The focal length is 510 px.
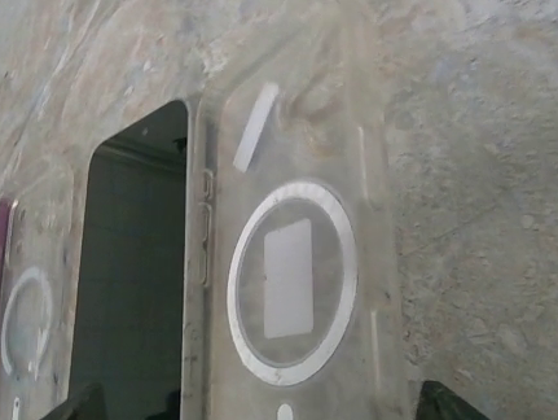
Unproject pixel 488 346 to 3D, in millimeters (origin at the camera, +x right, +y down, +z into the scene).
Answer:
(44, 29, 108)

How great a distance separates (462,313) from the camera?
0.371 feet

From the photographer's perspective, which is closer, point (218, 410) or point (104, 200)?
point (218, 410)

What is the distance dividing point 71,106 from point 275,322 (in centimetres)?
20.0

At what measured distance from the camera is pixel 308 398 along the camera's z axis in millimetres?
132

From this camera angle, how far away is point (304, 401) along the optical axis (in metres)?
0.132

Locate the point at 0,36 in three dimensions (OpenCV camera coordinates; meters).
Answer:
(-0.236, -0.147, 0.419)

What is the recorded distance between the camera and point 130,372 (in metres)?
0.170

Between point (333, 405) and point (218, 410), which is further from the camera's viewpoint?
point (218, 410)

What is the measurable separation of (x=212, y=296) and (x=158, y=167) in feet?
0.179

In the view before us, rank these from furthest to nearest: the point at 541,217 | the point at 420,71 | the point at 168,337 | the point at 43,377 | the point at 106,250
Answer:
the point at 43,377 → the point at 106,250 → the point at 168,337 → the point at 420,71 → the point at 541,217

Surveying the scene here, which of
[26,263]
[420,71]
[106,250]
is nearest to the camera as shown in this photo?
[420,71]

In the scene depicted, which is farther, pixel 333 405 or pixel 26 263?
pixel 26 263

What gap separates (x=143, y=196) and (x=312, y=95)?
0.076 metres

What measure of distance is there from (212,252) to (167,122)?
55 millimetres

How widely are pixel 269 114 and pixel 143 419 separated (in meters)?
0.108

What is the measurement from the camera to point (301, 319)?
0.140 meters

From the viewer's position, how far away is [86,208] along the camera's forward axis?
21.8 centimetres

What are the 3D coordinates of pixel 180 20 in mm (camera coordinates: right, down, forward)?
(-44, -85, 228)

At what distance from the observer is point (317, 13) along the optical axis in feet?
0.558

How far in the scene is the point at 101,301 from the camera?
0.192 m

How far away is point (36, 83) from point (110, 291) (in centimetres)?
20.5

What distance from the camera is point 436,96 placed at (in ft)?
0.435
